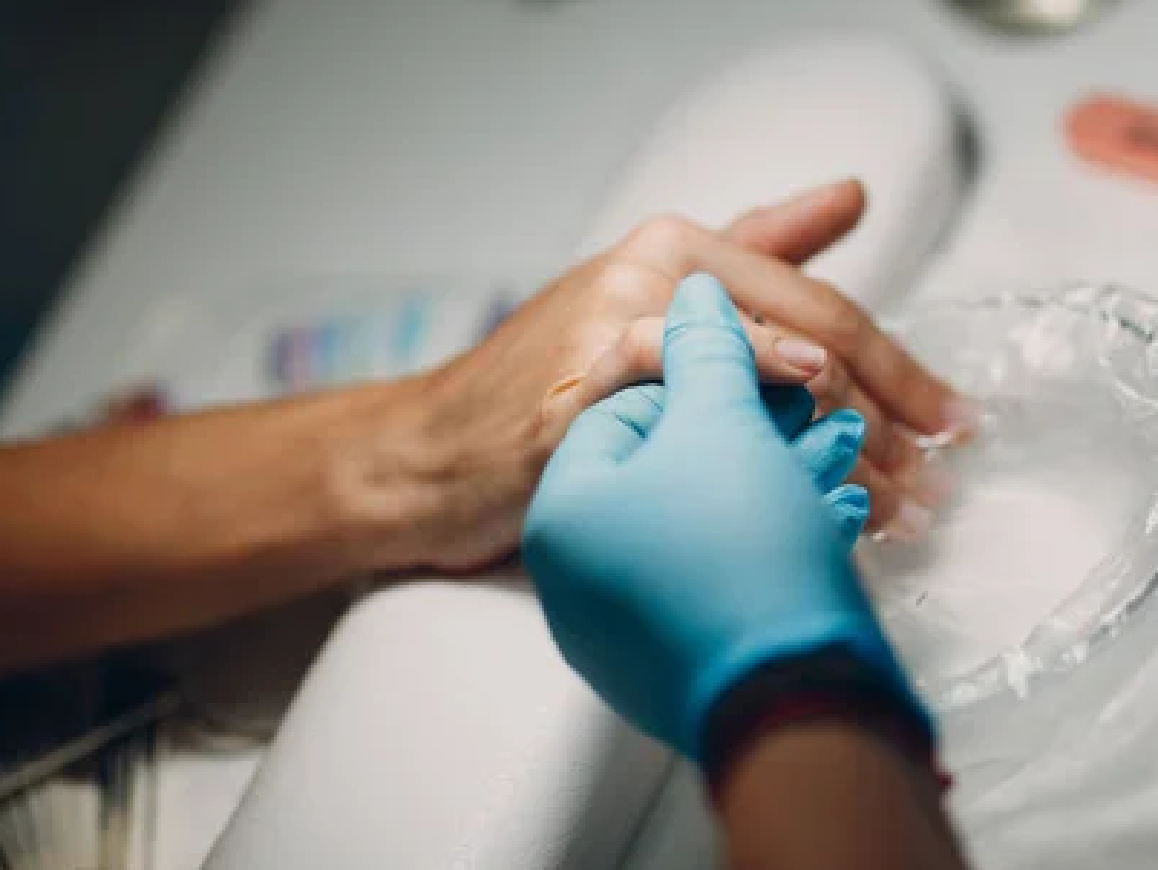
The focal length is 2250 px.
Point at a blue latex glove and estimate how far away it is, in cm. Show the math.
Position in the image: (698, 534)
Opposite edges: (687, 753), (715, 280)
Apparent size = √((715 − 687)² + (753 − 280)²) = 474 px
Real size ≈ 13.1 cm
Depth = focal length × real size ÷ apparent size = 2250 × 13.1 ÷ 474 = 62.2 cm
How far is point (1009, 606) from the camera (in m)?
0.692
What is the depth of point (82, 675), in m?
0.792
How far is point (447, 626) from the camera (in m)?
0.720
